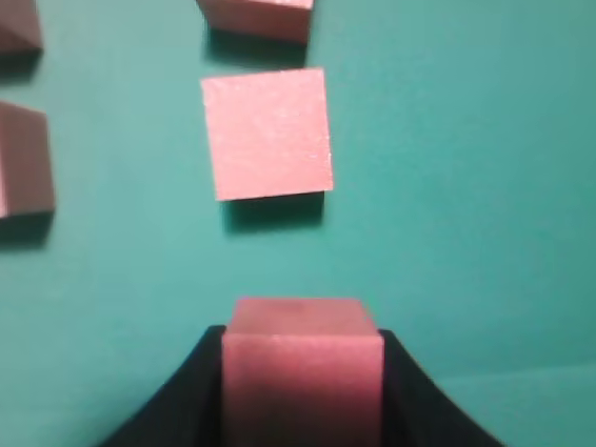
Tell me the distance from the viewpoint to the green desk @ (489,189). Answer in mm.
159 millimeters.
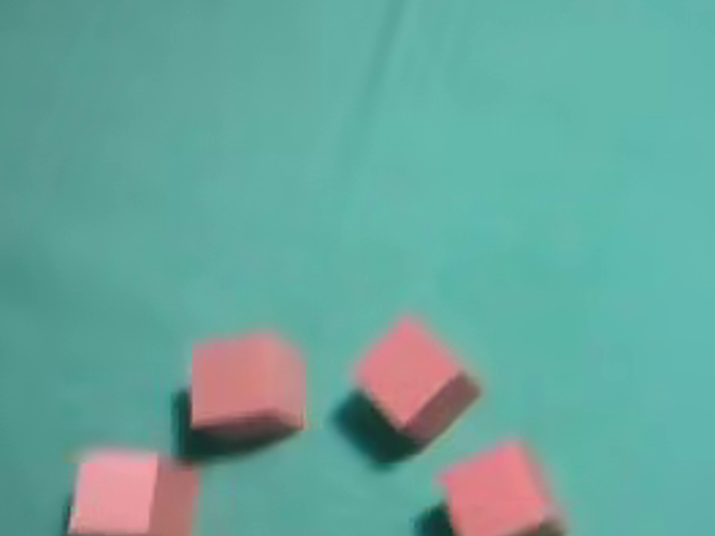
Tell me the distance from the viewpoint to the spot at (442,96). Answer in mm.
525 millimeters.
